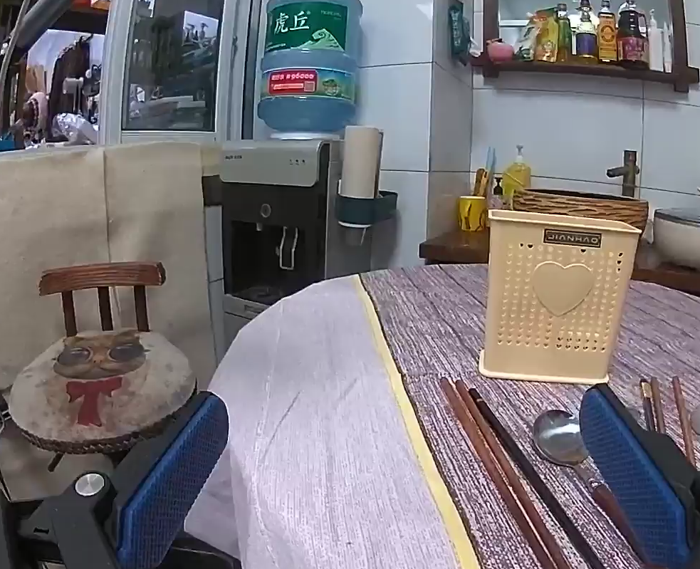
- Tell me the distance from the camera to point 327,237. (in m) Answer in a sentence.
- It's roughly 1.021 m from the lens.
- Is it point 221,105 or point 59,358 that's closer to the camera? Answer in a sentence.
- Point 59,358 is the nearer one.
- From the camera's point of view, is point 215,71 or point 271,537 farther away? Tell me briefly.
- Point 215,71.
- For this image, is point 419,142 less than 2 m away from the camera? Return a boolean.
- true
